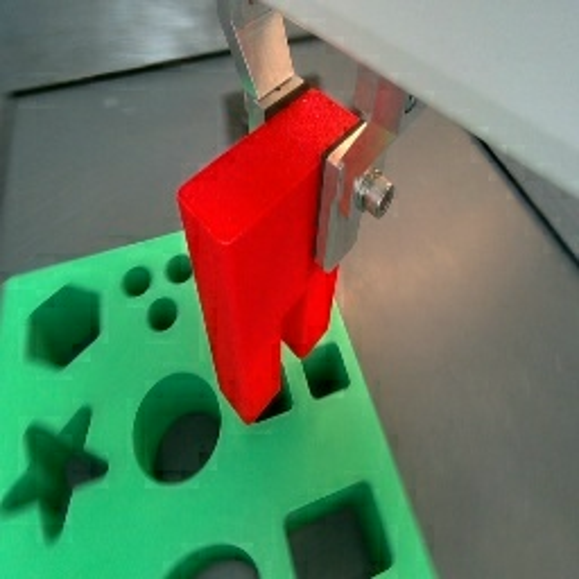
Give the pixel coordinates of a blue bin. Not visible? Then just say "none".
none
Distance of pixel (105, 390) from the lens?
The range from the camera to pixel (105, 390) is 22.0 cm.
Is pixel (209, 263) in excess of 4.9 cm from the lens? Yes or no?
yes
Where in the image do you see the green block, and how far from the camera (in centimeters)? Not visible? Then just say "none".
(114, 387), 22.1 cm
